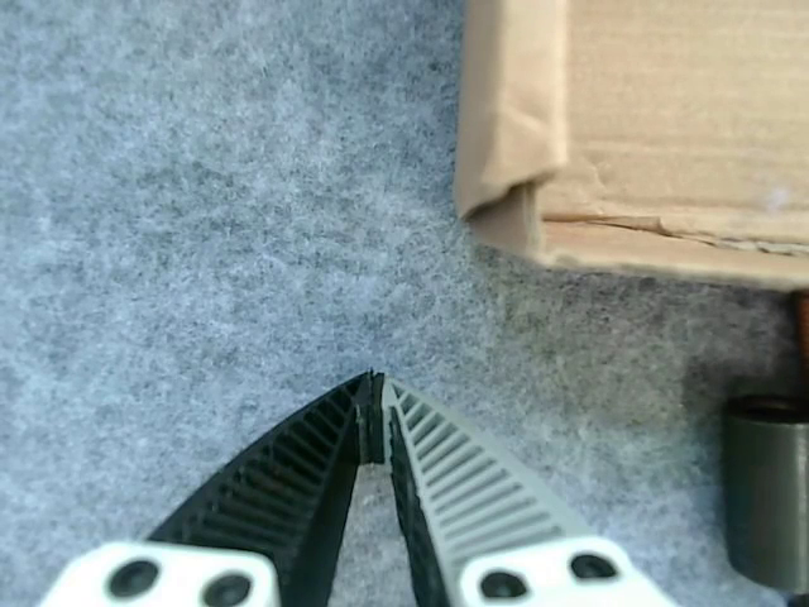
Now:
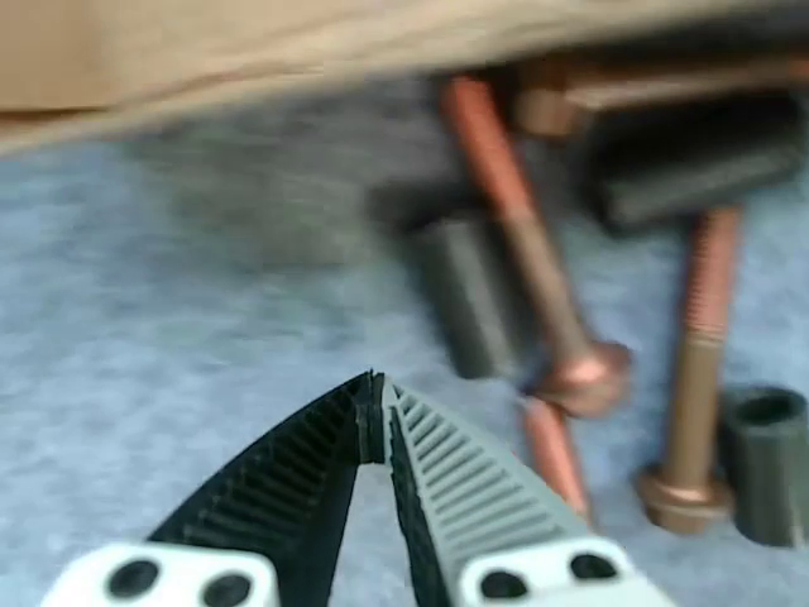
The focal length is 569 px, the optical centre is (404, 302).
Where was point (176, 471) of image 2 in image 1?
[374, 587]
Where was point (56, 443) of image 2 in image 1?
hidden
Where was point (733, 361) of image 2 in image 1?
out of view
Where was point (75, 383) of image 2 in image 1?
hidden
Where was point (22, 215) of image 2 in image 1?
[357, 282]
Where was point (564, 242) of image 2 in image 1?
out of view
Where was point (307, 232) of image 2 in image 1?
[623, 384]
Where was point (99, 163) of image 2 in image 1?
[455, 261]
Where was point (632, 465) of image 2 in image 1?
out of view
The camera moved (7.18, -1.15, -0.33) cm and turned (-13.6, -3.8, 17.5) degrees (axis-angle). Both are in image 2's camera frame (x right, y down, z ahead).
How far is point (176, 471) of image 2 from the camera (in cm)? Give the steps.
Match in image 1: (374, 587)
Lens distortion: small
With the camera's turn undone = (374, 587) rotated by (13.6, 3.8, -17.5) degrees = (473, 427)
Parallax in x = 473 - 176 = 297 px
Pixels from centre = 473 - 404 = 69 px
Depth = (focal length * move right - pixels from centre * move ahead) / parallax = (569 * 7.18 - 69 * (-0.33)) / 297 = (4085.42 - (-22.77)) / 297 = 4108.19 / 297 = 13.8 cm
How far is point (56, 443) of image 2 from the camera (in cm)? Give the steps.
Match in image 1: hidden, so can't triangulate
Depth: about 13.6 cm
